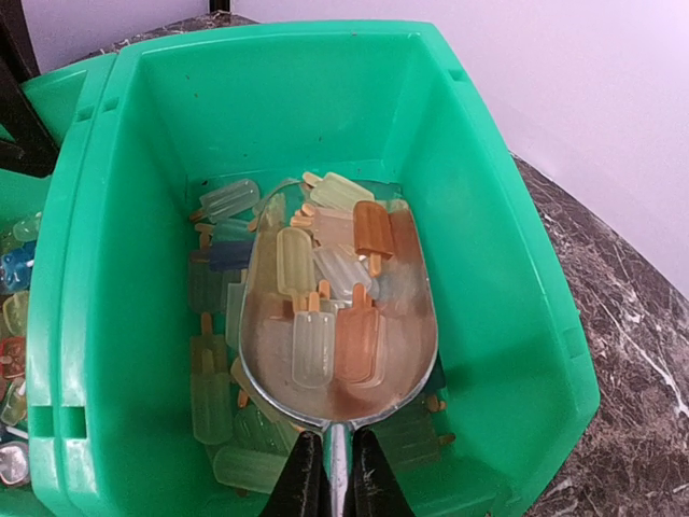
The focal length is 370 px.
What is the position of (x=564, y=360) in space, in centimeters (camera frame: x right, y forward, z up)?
(5.5, 7.5, -2.4)

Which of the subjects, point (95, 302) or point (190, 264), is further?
point (190, 264)

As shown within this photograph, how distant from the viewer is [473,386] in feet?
0.381

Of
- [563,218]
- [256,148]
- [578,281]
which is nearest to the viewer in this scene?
[256,148]

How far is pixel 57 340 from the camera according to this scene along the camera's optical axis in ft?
0.207

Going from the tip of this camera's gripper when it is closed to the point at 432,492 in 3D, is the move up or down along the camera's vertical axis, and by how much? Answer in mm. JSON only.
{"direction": "down", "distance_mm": 21}

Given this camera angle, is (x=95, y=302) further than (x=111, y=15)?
No

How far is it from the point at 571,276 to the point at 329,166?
238 millimetres

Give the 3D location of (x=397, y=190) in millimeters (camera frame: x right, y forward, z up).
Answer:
(28, 160, 31)

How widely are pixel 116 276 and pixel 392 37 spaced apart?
122 millimetres

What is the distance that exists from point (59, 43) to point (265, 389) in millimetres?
605

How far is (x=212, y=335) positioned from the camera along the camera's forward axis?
0.133 m

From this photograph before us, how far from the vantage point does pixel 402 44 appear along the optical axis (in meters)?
0.123

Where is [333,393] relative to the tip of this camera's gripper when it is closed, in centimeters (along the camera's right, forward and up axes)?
(-0.1, 0.5, 1.4)

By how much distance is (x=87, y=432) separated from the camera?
5.6cm

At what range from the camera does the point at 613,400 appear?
209mm

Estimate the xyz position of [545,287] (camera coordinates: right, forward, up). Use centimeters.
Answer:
(5.3, 8.2, -0.7)

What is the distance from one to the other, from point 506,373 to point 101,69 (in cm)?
16.6

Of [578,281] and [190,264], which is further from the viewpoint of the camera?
[578,281]

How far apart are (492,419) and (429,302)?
0.044 m

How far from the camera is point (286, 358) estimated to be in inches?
4.16

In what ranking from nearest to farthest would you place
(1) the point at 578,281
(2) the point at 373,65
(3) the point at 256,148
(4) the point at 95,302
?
(4) the point at 95,302
(2) the point at 373,65
(3) the point at 256,148
(1) the point at 578,281

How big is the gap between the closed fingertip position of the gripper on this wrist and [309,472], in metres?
0.028

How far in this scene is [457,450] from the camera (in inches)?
4.81

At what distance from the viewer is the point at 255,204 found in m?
0.160

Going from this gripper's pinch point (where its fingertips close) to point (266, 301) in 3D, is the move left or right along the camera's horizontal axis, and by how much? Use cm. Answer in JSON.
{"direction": "left", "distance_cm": 2.2}

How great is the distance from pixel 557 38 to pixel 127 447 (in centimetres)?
44.4
